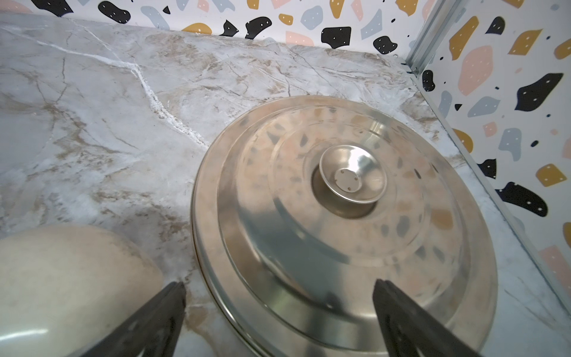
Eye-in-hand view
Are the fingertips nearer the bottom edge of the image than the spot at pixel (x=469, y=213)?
Yes.

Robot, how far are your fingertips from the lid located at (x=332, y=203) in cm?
7.9 cm.

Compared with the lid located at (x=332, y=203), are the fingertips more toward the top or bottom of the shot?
Bottom.

